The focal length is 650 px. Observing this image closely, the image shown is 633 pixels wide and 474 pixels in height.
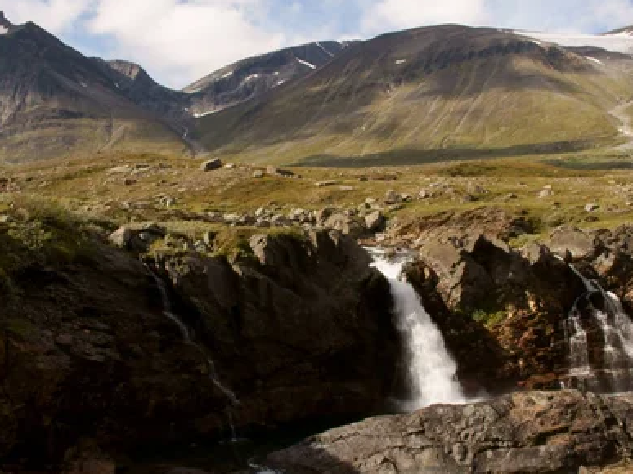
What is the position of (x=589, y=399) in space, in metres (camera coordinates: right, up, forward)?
(11.46, -6.84, 28.02)

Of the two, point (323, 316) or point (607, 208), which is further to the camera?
point (607, 208)

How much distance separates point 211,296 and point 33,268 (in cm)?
830

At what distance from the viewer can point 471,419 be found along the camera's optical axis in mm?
27041

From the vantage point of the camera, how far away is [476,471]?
25374 millimetres

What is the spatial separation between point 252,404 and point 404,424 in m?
8.25

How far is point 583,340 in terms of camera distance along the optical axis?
39618 millimetres

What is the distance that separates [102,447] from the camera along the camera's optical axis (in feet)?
84.9

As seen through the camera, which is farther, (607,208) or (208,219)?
(607,208)

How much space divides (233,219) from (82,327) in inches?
1063

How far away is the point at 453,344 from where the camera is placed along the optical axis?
38.7 meters

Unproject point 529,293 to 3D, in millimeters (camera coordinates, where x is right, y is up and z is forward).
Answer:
(12723, -3375, 39661)

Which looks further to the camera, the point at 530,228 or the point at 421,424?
the point at 530,228

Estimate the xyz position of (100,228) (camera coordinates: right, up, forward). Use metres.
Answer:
(-11.03, 0.46, 32.67)

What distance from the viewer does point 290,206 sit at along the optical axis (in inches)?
2938

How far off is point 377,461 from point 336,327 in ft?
34.3

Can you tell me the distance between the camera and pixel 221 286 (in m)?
31.5

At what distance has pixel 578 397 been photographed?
28028 mm

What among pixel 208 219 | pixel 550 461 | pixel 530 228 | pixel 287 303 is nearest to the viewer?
pixel 550 461

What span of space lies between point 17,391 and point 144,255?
10.1 metres

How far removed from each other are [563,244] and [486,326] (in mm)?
12292

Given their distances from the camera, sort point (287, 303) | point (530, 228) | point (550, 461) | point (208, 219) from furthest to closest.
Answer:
point (530, 228)
point (208, 219)
point (287, 303)
point (550, 461)

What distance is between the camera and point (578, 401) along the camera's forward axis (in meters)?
27.8
